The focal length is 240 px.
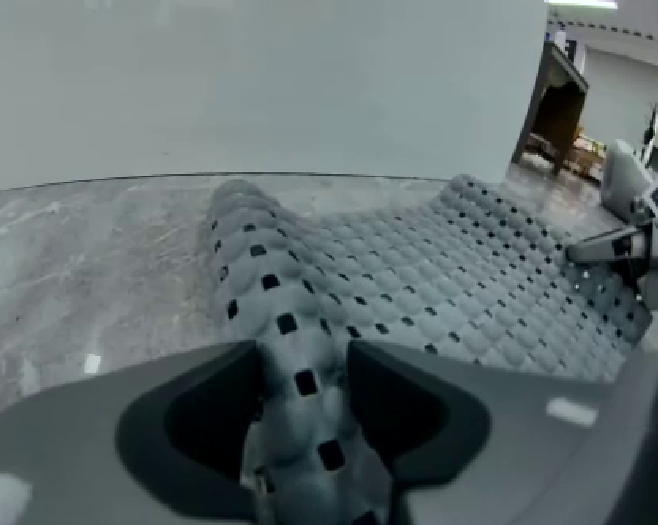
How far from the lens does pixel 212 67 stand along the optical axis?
0.776 ft

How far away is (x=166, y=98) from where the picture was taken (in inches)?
9.66

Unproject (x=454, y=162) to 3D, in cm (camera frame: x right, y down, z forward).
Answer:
(30.0, -22.5, 50.0)

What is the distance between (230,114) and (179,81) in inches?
3.54

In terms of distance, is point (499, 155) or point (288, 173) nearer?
point (288, 173)

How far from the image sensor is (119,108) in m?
0.23

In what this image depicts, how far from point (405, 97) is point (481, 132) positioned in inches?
9.90

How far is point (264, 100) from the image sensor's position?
0.29m

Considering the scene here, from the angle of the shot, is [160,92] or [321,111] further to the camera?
[321,111]

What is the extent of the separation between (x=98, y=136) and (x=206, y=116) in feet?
0.60

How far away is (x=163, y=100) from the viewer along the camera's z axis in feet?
0.80

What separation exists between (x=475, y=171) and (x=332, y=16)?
495 millimetres

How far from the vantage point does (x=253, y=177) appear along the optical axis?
0.36 meters

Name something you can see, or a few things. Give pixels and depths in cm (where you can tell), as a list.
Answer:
- white curved wall (247, 41): 22.9 cm
- ridge (293, 359)

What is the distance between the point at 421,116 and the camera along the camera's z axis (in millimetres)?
397

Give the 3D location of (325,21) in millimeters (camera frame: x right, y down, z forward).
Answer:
(5, -343, 239)

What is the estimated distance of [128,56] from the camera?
0.18 metres

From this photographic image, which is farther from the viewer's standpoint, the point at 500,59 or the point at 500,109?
the point at 500,109
